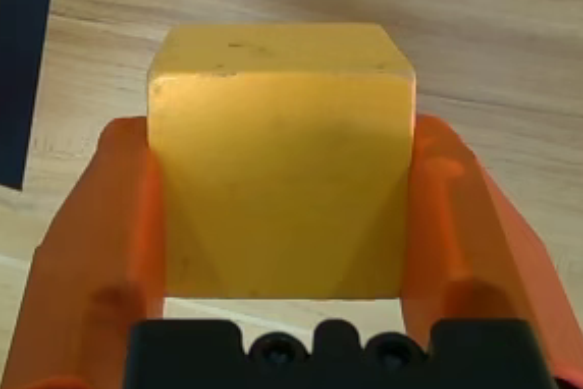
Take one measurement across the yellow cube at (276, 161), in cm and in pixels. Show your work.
Real size ≈ 4.0 cm
Edge pixels: (157, 161), (408, 161)
Size in the image = 408 - 157 = 251 px
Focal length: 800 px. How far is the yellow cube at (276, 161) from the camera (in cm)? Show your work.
Distance from the camera = focal length · real size / size in the image = 800 · 4.0 / 251 = 12.7 cm
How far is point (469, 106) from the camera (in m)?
0.270
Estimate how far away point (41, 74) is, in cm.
28.6
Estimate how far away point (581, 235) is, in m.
0.274
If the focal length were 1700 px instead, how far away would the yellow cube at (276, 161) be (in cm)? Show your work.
Distance from the camera = focal length · real size / size in the image = 1700 · 4.0 / 251 = 27.1 cm
